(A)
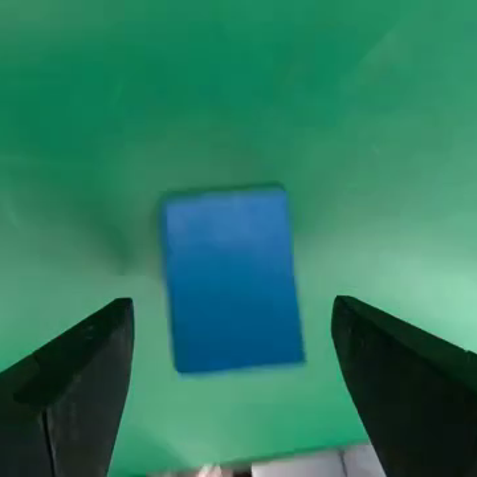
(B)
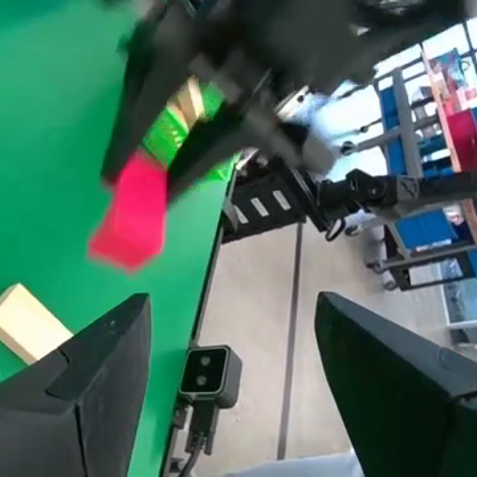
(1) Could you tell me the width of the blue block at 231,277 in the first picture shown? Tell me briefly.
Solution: The width of the blue block at 231,277 in the first picture shown is 2.8 cm.
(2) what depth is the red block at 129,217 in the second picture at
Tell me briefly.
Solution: The depth of the red block at 129,217 in the second picture is 21.3 cm.
